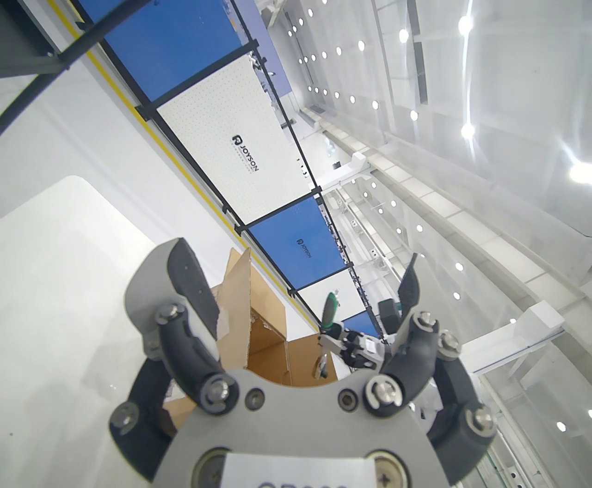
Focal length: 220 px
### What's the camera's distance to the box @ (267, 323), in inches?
Close to 23.7 in.

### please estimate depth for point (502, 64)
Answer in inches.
I'd estimate 119.9 in.

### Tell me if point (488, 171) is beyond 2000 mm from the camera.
Yes.

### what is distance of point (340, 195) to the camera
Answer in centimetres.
It's about 796.7 cm away.

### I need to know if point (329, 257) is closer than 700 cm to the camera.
Yes.

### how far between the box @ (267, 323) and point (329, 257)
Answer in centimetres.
Around 295.2 cm, point to point.

